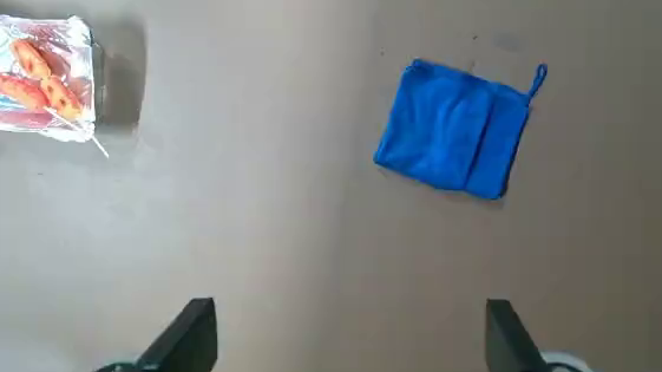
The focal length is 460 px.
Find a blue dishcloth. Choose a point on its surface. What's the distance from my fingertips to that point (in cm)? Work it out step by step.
Where the fingertips would meet: at (354, 303), depth: about 15.6 cm
Blue dishcloth: at (457, 123), depth: about 59.1 cm
Ahead = object depth - fingertip depth = 59.1 - 15.6 = 43.5 cm
Right of the fingertips: about 10.9 cm
Down from the fingertips: about -8.1 cm
Distance = sqrt(ahead^2 + right^2 + down^2) = sqrt(43.5^2 + 10.9^2 + (-8.1)^2) = 45.6 cm
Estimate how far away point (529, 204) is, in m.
0.607
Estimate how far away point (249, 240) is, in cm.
62.5
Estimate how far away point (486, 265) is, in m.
0.616
